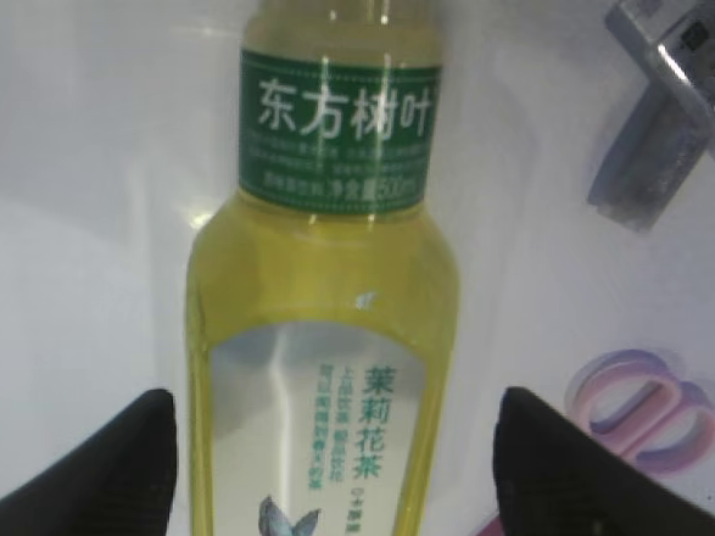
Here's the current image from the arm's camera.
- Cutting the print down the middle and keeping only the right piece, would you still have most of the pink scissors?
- Yes
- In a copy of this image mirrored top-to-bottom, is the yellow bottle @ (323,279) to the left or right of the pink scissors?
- Left
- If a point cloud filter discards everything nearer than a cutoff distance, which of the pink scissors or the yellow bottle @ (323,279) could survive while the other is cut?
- The pink scissors
